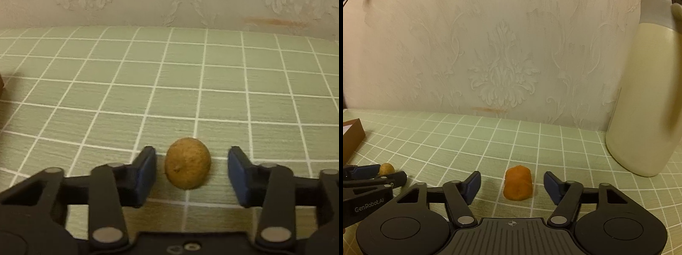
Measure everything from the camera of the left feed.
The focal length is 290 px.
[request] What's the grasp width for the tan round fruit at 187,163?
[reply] 26 mm.
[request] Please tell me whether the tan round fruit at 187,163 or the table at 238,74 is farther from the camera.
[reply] The table.
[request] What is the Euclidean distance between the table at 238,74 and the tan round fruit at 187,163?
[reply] 120 mm.
